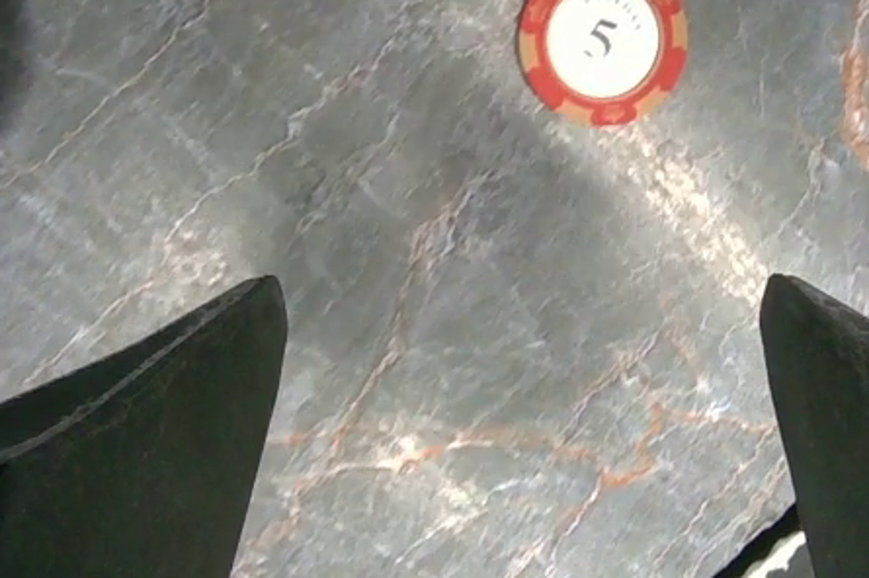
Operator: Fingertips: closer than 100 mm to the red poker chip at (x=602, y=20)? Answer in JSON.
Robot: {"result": true}
